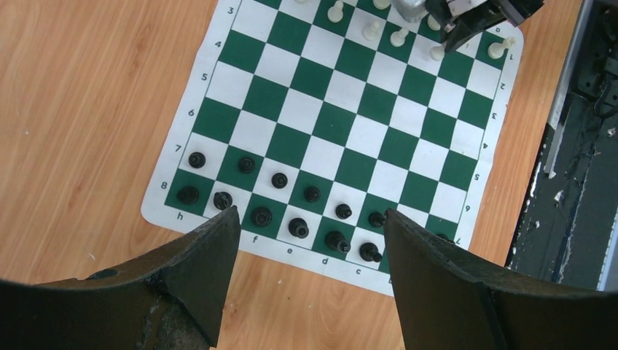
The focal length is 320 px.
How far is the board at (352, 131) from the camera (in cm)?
34.1
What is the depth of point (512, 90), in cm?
36.6
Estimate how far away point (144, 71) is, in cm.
30.0
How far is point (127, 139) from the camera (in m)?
0.29
